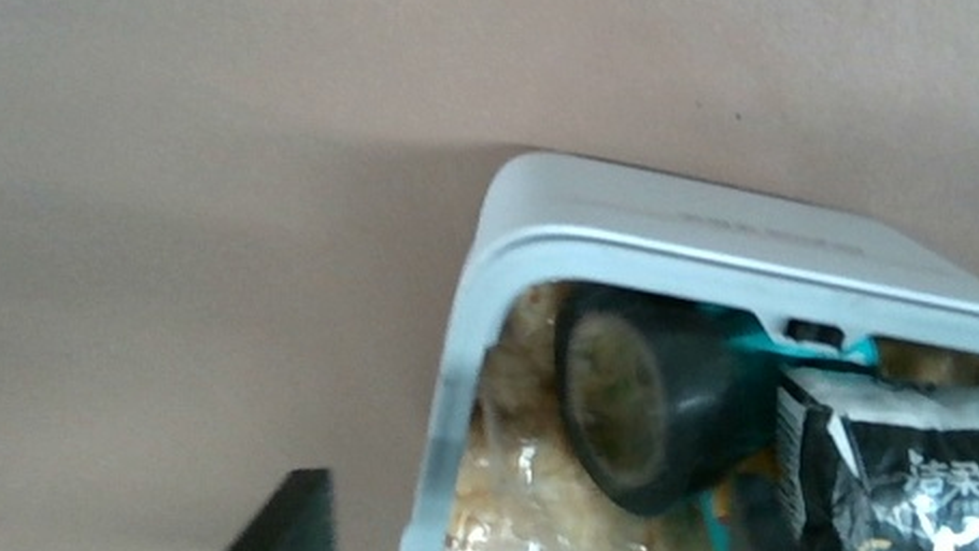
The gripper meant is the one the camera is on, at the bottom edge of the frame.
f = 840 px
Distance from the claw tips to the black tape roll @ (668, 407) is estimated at 38 millimeters.
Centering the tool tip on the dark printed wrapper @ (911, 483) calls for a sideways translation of 75 millimeters right.
